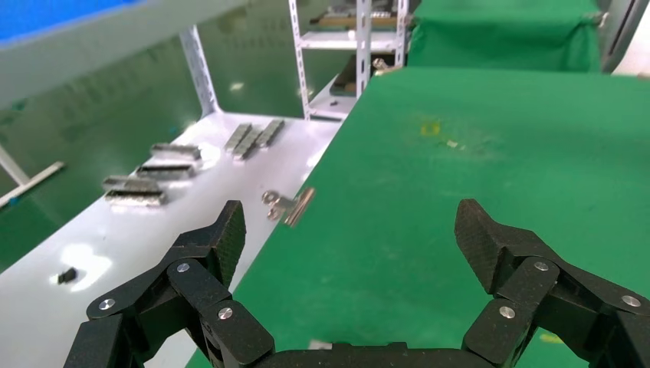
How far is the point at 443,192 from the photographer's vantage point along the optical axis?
46.4 cm

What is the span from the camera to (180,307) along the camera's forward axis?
0.339 feet

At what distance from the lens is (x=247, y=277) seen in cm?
38.2

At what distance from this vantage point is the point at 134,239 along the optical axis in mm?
614

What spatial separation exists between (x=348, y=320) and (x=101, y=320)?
0.902 ft

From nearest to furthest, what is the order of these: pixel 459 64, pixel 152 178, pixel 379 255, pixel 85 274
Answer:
pixel 379 255 → pixel 85 274 → pixel 152 178 → pixel 459 64

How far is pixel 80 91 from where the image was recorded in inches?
105.46

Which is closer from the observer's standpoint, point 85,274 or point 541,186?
point 541,186

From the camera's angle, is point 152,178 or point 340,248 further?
point 152,178

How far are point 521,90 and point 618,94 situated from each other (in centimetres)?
16.8

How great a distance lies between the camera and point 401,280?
36.1 centimetres

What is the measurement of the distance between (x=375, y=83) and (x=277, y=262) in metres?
0.529

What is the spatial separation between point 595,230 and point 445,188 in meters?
0.178

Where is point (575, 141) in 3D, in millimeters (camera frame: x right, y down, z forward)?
(402, -75, 532)

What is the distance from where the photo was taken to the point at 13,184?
211.7 centimetres

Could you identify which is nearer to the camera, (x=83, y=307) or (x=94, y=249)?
(x=83, y=307)

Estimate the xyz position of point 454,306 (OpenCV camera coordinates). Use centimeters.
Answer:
(13.0, 11.9, 33.3)

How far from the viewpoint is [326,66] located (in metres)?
3.065

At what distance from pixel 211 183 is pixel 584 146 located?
694mm

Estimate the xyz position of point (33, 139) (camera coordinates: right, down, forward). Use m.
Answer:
(-2.092, -0.351, 2.362)

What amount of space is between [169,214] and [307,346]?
1.536ft

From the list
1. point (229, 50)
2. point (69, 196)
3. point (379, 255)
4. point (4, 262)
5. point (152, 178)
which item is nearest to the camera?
point (379, 255)

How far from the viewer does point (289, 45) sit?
3.747 meters
